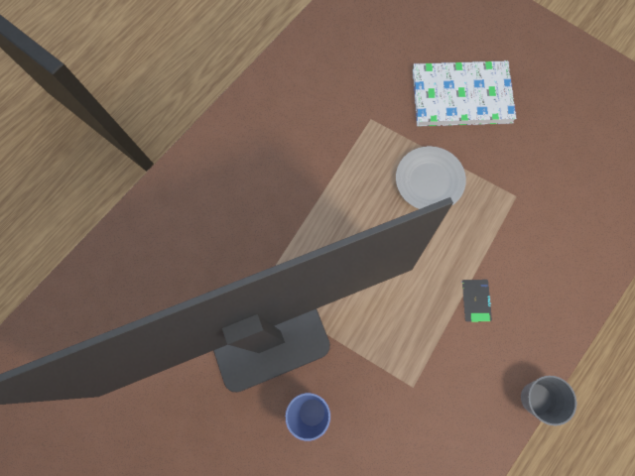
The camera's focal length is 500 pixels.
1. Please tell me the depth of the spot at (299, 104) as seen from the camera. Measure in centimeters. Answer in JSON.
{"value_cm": 114.5}
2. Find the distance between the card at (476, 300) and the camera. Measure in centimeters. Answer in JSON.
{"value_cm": 99.9}
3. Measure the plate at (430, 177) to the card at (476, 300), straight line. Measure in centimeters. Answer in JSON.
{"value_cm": 28.3}
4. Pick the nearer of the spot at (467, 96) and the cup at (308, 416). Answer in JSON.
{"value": "cup at (308, 416)"}
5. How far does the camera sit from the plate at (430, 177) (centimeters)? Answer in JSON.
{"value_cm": 107.4}
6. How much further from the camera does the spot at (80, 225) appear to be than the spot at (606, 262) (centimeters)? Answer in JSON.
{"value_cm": 97.5}
